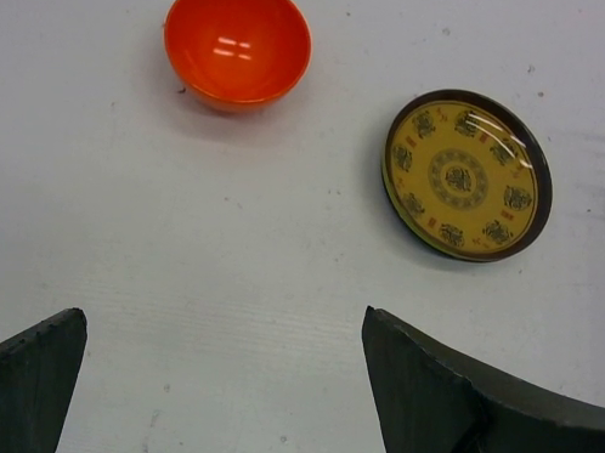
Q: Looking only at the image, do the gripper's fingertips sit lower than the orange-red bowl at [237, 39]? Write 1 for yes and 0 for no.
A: 1
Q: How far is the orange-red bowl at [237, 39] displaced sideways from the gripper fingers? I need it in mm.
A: right 4 mm
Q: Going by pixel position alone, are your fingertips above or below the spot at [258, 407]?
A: above
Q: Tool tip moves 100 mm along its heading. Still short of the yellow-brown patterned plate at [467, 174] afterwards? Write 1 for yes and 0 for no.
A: 1
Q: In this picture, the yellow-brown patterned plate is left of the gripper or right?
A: right
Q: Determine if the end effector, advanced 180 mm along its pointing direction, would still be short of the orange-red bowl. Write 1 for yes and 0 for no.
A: 1
